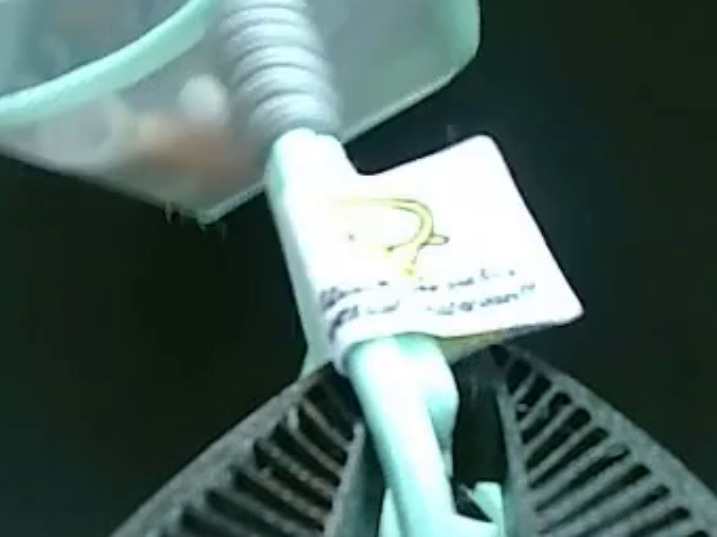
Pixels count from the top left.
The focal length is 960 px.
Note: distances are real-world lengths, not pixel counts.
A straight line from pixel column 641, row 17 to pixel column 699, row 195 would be 3.5 in long.
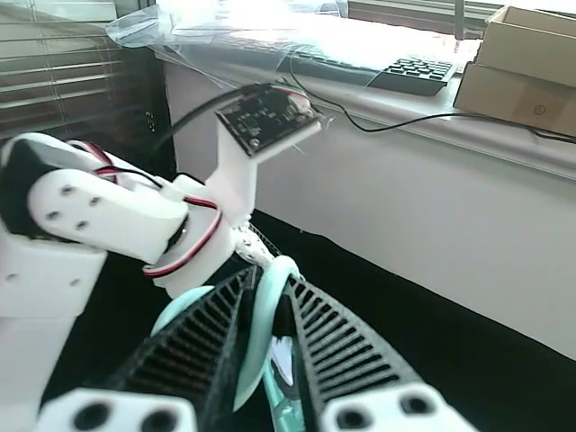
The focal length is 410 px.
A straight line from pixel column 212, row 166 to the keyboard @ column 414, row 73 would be 17.0 in long.
